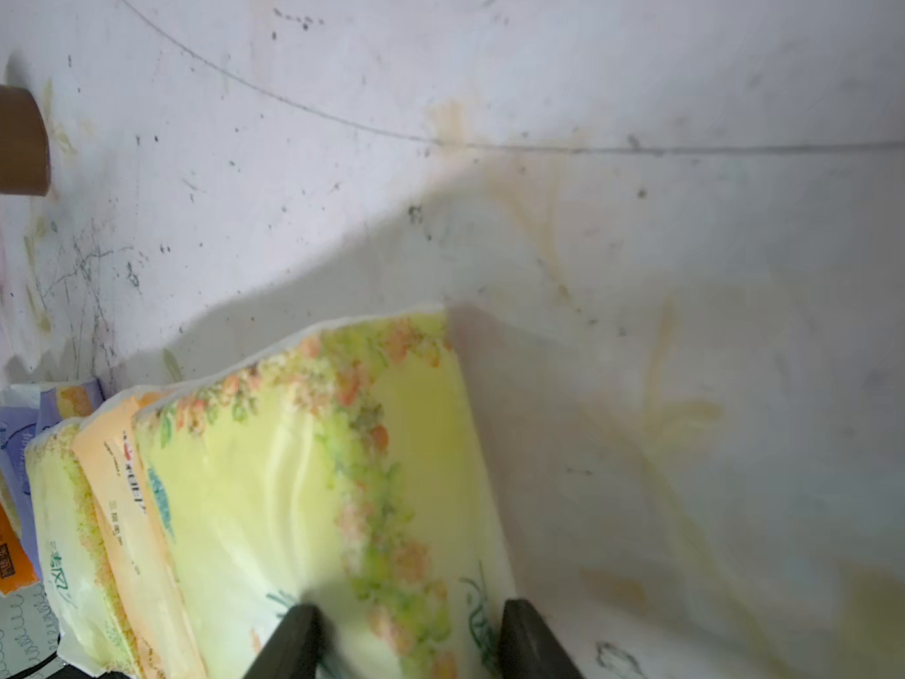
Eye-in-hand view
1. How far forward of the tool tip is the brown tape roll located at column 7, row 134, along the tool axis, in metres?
0.207 metres
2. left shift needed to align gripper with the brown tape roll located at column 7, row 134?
yes
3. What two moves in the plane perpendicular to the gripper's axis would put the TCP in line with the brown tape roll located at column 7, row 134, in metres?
0.222 metres left, then 0.091 metres up
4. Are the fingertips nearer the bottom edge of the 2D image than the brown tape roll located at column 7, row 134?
yes
